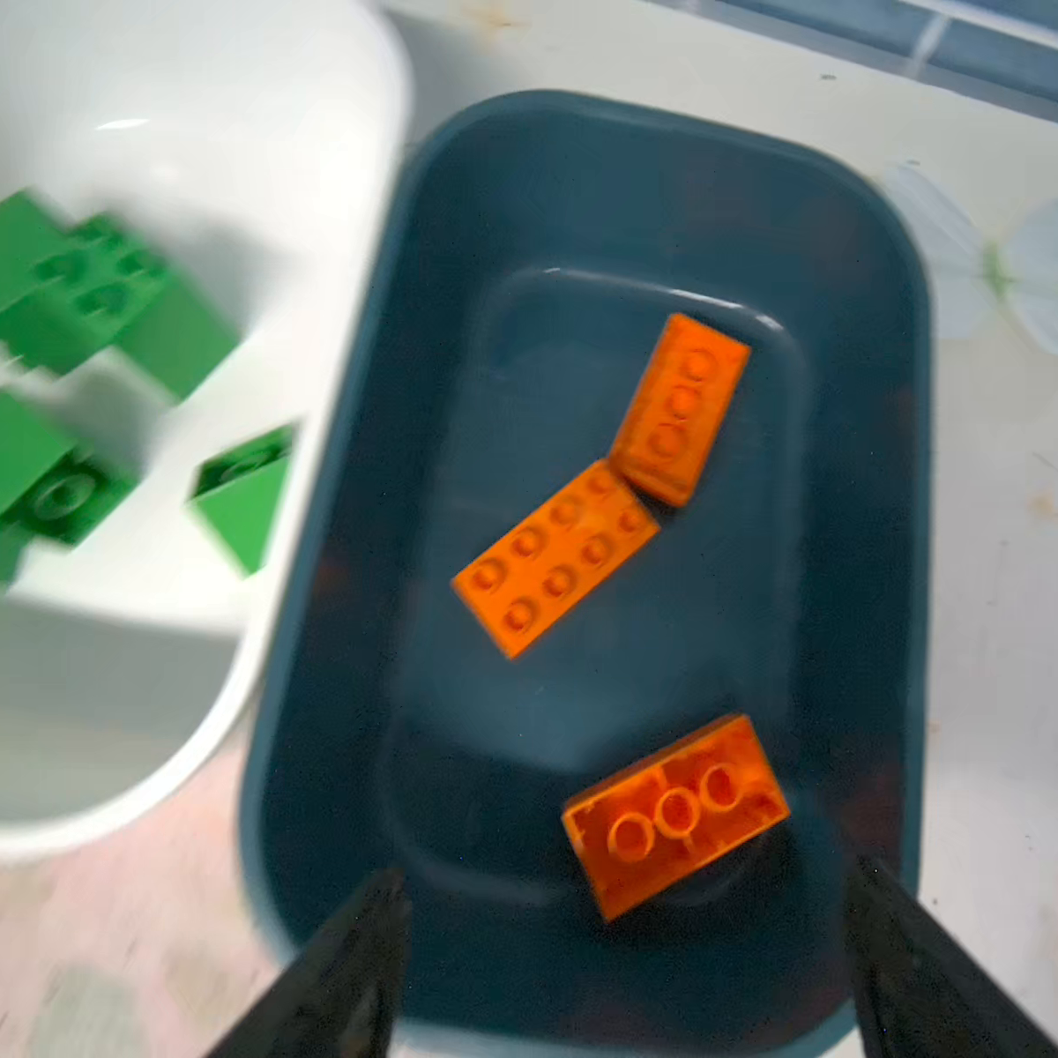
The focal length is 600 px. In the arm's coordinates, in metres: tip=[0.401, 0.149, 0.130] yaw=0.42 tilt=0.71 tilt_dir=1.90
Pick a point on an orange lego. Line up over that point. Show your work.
Orange lego: at (658, 821)
Where the gripper would land: (587, 804)
Offset right in the image ~ 0.021 m
Offset up in the image ~ -0.004 m
Image right, in the arm's axes = (cos(yaw), sin(yaw)) = (cos(0.42), sin(0.42)) = (0.913, 0.408)
Image up, in the arm's axes = (-sin(yaw), cos(yaw)) = (-0.408, 0.913)
Move = offset right * image right + offset up * image up = 0.021 * (0.913, 0.408) + (-0.004) * (-0.408, 0.913) = (0.021, 0.005) m
Goal = tip + move = (0.401, 0.149) + (0.021, 0.005) = (0.422, 0.154) m
Length of the move = sqrt(0.021**2 + 0.005**2) = 0.022 m
Lined up before the move (within 0.02 m)? 0.022 >= 0.02, so no
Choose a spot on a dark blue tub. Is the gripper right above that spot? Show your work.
Dark blue tub: at (581, 218)
Where the gripper would land: (587, 804)
Offset right in the image ~ -0.004 m
Offset up in the image ~ 0.190 m
Image right, in the arm's axes = (cos(yaw), sin(yaw)) = (cos(0.42), sin(0.42)) = (0.913, 0.408)
Image up, in the arm's axes = (-sin(yaw), cos(yaw)) = (-0.408, 0.913)
Move = offset right * image right + offset up * image up = -0.004 * (0.913, 0.408) + 0.190 * (-0.408, 0.913) = (-0.081, 0.172) m
Goal = tip + move = (0.401, 0.149) + (-0.081, 0.172) = (0.320, 0.321) m
Length of the move = sqrt((-0.081)**2 + 0.172**2) = 0.190 m
Lined up (within 0.02 m)? 0.190 >= 0.02, so no
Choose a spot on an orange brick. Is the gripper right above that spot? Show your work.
Orange brick: at (687, 387)
Where the gripper would land: (587, 804)
Offset right in the image ~ 0.037 m
Offset up in the image ~ 0.137 m
Image right, in the arm's axes = (cos(yaw), sin(yaw)) = (cos(0.42), sin(0.42)) = (0.913, 0.408)
Image up, in the arm's axes = (-sin(yaw), cos(yaw)) = (-0.408, 0.913)
Move = offset right * image right + offset up * image up = 0.037 * (0.913, 0.408) + 0.137 * (-0.408, 0.913) = (-0.022, 0.140) m
Goal = tip + move = (0.401, 0.149) + (-0.022, 0.140) = (0.379, 0.289) m
Length of the move = sqrt((-0.022)**2 + 0.140**2) = 0.142 m
Lined up (within 0.02 m)? 0.142 >= 0.02, so no
